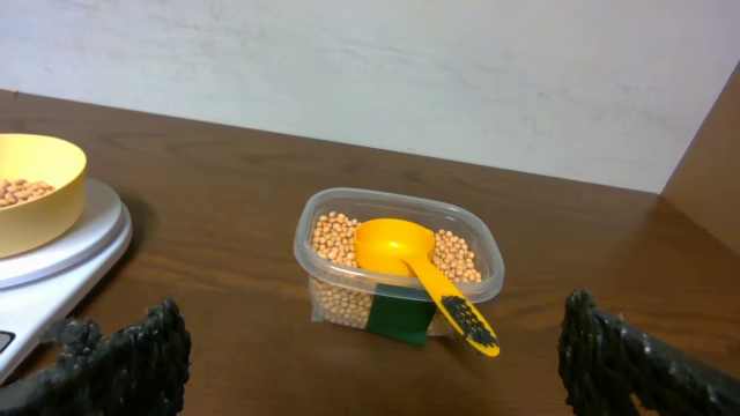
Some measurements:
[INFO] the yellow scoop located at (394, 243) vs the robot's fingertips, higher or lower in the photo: Higher
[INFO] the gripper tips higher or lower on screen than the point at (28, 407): Higher
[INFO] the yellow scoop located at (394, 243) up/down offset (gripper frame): Down by 0.084 metres
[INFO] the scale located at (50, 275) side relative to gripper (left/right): Left
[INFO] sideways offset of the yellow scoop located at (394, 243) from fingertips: Right by 0.022 metres
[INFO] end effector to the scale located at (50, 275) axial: 0.150 metres
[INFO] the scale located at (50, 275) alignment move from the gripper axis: Left by 0.230 metres, then down by 0.087 metres
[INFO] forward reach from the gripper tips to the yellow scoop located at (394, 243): 0.194 metres
